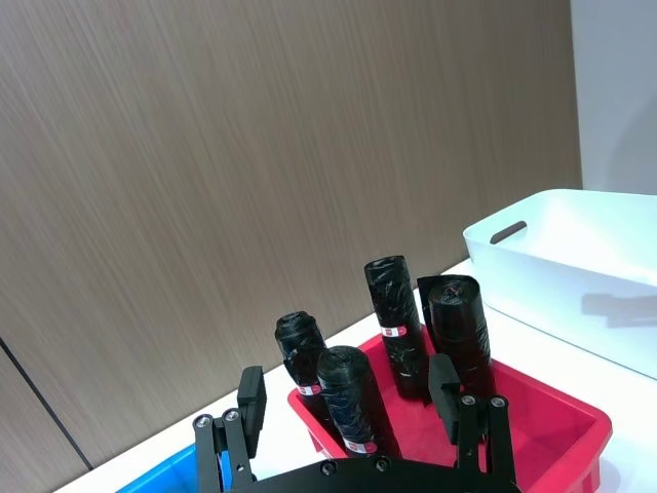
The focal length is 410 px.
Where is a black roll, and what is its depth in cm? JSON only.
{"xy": [350, 389], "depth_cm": 29.2}
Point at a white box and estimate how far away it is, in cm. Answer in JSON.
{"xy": [573, 274], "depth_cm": 42.1}
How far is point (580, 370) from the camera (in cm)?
43.7
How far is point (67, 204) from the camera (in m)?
0.46
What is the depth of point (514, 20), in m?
0.70
